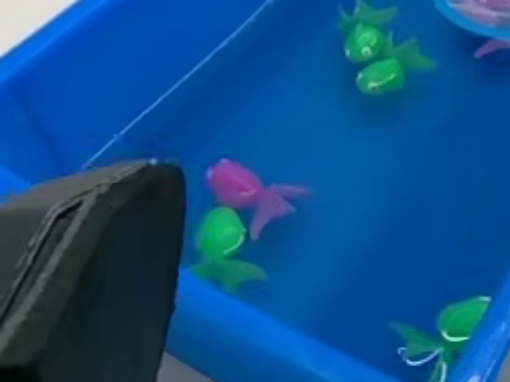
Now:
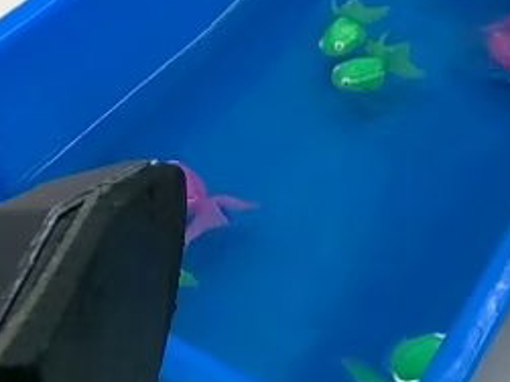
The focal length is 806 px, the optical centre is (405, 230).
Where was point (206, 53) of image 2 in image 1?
[247, 46]
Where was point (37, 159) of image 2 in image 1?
[93, 144]
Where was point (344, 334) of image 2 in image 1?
[383, 309]
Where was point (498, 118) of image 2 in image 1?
out of view
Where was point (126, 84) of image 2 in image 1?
[174, 74]
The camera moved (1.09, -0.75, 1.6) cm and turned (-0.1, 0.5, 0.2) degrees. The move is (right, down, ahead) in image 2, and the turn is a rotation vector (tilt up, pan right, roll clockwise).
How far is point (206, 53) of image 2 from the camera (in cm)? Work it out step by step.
Same point in image 1: (247, 46)
Lens distortion: small
Without the rotation = (247, 46) rotated by (0.1, -0.5, -0.2) degrees = (239, 45)
Shift in x = 239 - 206 = 33 px
Pixels from centre = 239 - 405 = -166 px
Depth = (focal length * move right - pixels from centre * move ahead) / shift = (806 * 1.09 - (-166) * 1.6) / 33 = (878.54 - (-265.6)) / 33 = 1144.14 / 33 = 34.7 cm
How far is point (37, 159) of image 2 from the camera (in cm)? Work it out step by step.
Same point in image 1: (93, 144)
Lens distortion: small
Without the rotation = (93, 144) rotated by (0.1, -0.5, -0.2) degrees = (85, 143)
Shift in x = 85 - 37 = 48 px
Pixels from centre = 85 - 405 = -320 px
Depth = (focal length * move right - pixels from centre * move ahead) / shift = (806 * 1.09 - (-320) * 1.6) / 48 = (878.54 - (-512)) / 48 = 1390.54 / 48 = 29.0 cm
